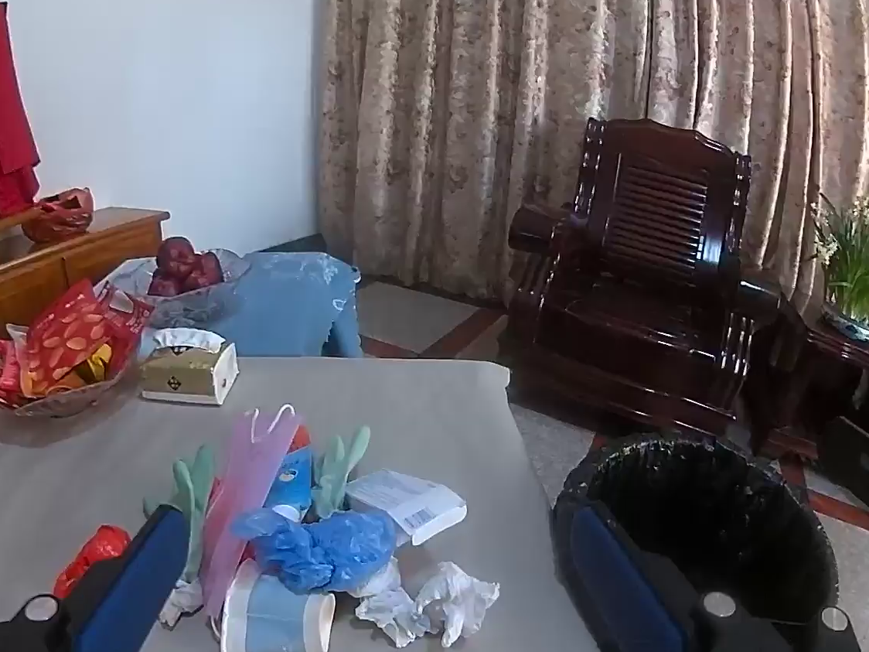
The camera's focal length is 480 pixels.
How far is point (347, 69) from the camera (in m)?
2.23
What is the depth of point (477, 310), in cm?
220.6
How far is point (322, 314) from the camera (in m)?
1.02
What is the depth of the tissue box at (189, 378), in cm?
62.6
